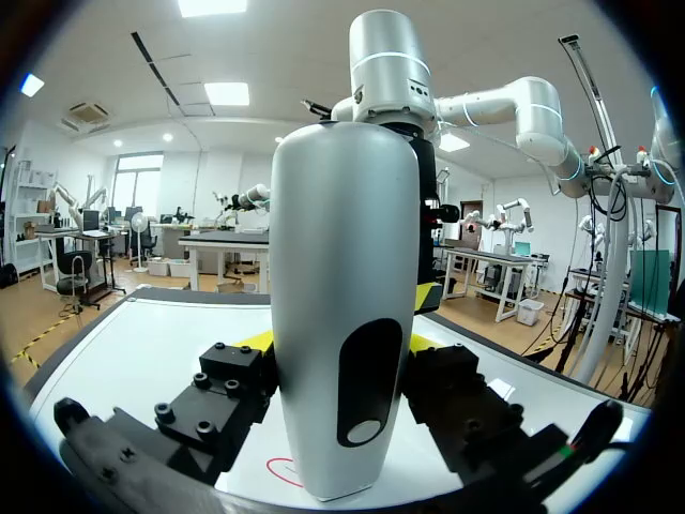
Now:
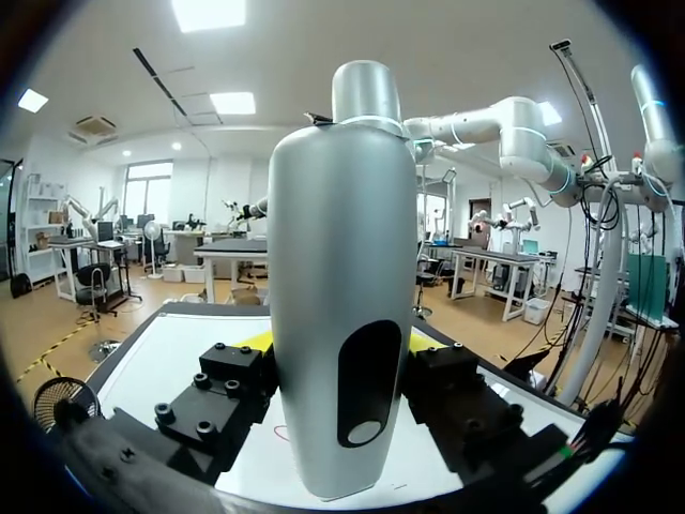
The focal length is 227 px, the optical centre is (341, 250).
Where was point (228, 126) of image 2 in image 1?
[221, 118]
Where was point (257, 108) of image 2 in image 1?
[251, 100]
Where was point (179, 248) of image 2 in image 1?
[166, 242]
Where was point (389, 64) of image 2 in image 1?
hidden
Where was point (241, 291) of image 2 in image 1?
[227, 286]
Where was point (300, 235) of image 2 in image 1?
moved
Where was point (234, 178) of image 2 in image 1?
[225, 172]
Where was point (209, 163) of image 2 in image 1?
[199, 156]
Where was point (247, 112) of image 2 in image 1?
[241, 104]
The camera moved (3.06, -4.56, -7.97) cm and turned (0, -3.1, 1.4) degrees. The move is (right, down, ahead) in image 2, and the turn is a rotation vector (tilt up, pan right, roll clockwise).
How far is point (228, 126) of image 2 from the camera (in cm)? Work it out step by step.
In image 1: (221, 118)
Lens distortion: too large to triangulate
Estimated depth ≈ 302.4 cm
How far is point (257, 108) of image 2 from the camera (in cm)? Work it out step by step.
In image 1: (251, 100)
Lens distortion: too large to triangulate
Estimated depth ≈ 264.6 cm
